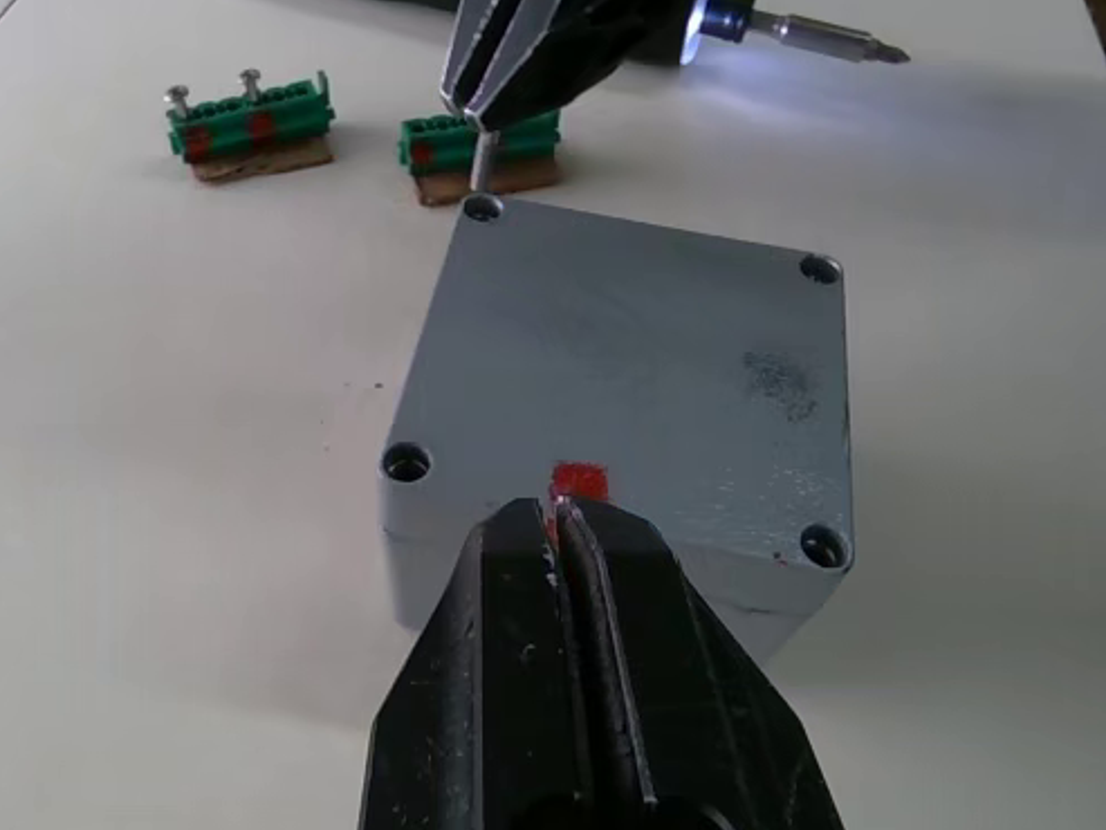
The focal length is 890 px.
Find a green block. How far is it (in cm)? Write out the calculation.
Position in the image: (236, 124)
Edges: (172, 143), (328, 101)
Size in pixels = √((328 − 172)² + (143 − 101)²) = 162 px
Actual size ≈ 4.8 cm
Distance from the camera = focal length × actual size / size in pixels = 890 × 4.8 / 162 = 26.4 cm
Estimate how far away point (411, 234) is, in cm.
25.4
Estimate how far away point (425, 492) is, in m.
0.140
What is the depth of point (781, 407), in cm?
15.2
